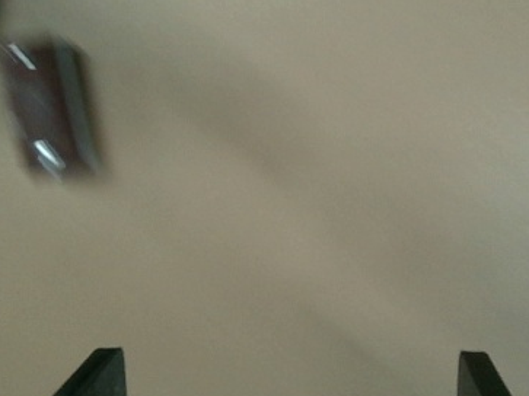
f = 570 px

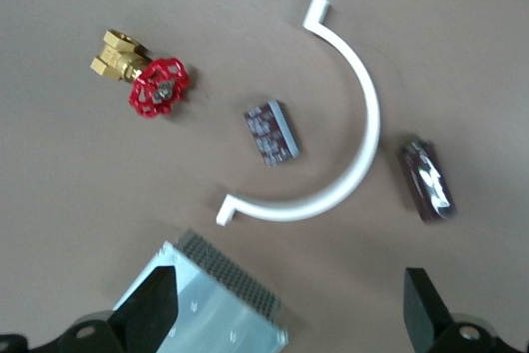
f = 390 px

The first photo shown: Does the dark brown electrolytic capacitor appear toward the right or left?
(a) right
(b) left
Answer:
(b)
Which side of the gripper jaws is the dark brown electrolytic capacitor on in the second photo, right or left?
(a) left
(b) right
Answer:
(b)
